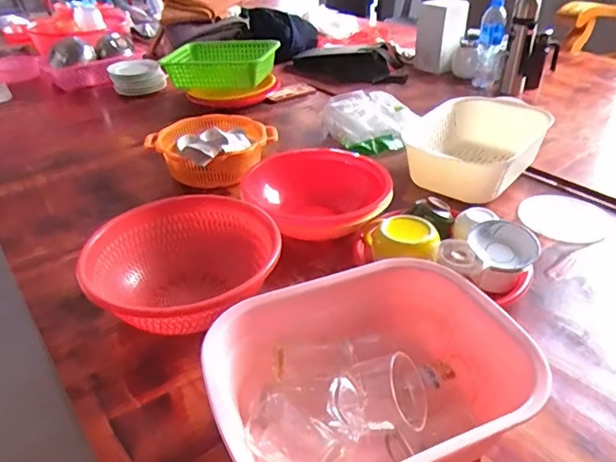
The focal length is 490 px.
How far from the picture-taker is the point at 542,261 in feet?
2.488

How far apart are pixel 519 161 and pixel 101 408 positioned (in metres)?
0.796

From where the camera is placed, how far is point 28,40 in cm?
209.6

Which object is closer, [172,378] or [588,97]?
[172,378]

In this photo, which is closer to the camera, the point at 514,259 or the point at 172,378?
the point at 172,378

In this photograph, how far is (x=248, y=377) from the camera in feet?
1.745

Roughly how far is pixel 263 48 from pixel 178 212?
808 mm

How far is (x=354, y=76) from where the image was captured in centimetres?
151.5

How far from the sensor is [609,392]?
0.560m

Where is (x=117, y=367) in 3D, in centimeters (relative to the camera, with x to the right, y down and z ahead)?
(-24.1, 17.2, 61.9)

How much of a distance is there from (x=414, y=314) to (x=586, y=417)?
0.209 meters

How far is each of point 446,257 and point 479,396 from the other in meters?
0.211

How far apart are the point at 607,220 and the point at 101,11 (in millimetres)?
1854

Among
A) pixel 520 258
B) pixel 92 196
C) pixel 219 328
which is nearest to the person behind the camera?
pixel 219 328

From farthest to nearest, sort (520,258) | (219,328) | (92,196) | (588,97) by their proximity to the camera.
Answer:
(588,97)
(92,196)
(520,258)
(219,328)

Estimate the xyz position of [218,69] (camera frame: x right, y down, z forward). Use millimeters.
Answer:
(-241, -440, 1330)

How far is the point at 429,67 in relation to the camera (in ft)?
5.177

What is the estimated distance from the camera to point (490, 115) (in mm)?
1046

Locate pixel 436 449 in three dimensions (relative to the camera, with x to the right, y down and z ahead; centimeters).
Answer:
(10.1, 17.3, 38.8)

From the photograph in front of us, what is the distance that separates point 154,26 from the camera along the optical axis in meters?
2.165

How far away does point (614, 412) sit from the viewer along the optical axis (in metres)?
0.537

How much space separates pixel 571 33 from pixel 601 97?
4.171 ft

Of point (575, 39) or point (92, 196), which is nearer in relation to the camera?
point (92, 196)
